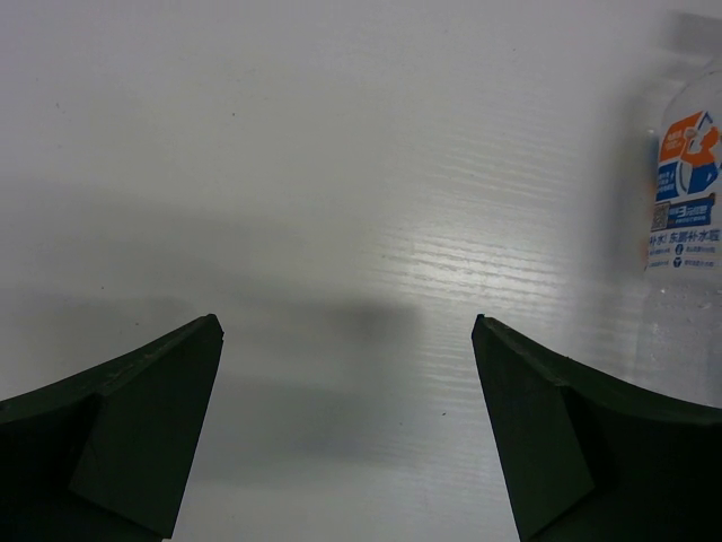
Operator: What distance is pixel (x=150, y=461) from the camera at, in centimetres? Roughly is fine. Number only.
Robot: 10
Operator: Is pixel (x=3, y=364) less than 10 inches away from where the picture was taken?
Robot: Yes.
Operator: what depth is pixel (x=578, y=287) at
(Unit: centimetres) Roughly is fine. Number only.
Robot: 21
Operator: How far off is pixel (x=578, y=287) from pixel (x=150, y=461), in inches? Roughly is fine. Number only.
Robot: 7
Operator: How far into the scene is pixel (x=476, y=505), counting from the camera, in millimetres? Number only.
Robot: 202
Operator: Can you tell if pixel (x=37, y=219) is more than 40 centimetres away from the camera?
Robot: No.
